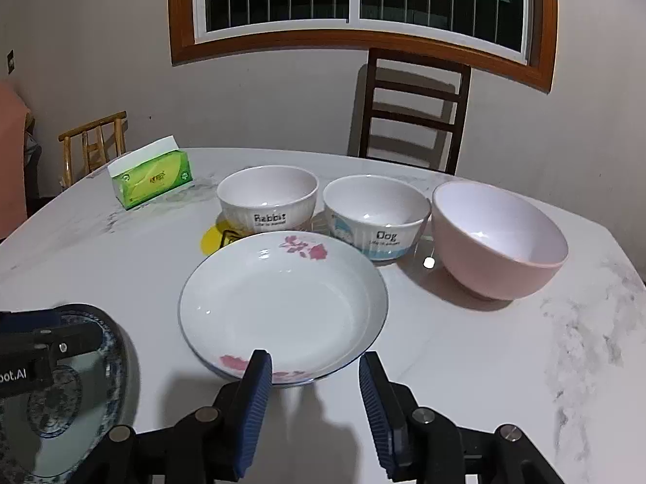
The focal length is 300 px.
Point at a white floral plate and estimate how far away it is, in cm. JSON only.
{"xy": [301, 296], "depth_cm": 27.0}
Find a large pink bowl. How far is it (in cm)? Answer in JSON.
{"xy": [513, 264], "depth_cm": 19.1}
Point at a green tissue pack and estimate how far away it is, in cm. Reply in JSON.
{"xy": [148, 172], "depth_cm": 41.2}
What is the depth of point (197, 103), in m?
1.065
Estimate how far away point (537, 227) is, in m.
0.260
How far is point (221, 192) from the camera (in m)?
0.313
